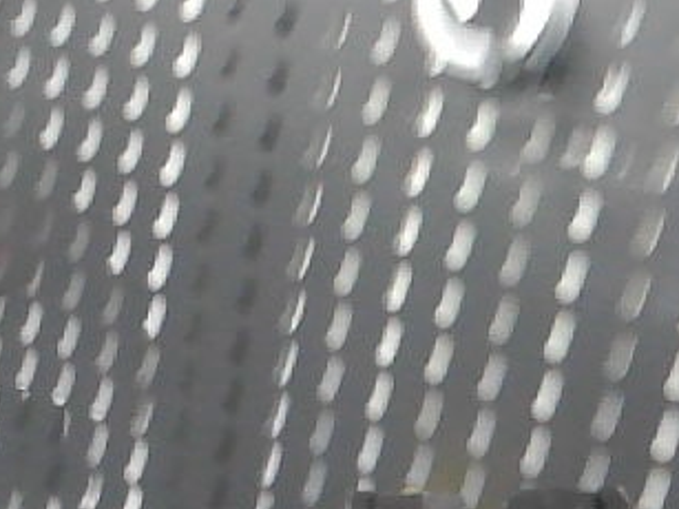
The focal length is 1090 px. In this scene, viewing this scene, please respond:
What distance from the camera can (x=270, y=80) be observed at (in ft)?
1.022

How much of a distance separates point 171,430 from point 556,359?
132mm

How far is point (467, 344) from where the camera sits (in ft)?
0.959

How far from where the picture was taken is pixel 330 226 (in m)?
0.310

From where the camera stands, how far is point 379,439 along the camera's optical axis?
310 mm

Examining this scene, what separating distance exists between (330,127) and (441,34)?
50 millimetres

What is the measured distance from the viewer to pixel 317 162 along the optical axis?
308 millimetres

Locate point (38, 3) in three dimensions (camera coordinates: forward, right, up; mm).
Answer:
(350, -90, 76)

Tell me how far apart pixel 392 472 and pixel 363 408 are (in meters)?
0.020

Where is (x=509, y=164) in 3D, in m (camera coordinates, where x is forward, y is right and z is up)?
(0.279, 0.043, 0.023)

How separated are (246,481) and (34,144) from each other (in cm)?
12.6

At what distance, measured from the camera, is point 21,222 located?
1.229 feet

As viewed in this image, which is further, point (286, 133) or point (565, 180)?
point (286, 133)

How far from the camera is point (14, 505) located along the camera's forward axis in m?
0.395

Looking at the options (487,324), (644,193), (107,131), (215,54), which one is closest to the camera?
(644,193)

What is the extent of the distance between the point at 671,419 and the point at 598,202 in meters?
0.057

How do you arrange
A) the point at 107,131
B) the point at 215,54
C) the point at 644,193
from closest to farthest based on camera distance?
the point at 644,193 → the point at 215,54 → the point at 107,131

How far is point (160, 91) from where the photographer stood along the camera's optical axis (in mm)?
332

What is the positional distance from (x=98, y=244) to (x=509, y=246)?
0.460 feet

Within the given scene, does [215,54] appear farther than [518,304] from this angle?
Yes

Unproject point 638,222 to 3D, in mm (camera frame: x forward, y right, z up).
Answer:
(265, 74, 8)

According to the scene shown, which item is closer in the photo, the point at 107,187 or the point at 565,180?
the point at 565,180

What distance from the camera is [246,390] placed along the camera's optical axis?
0.332m
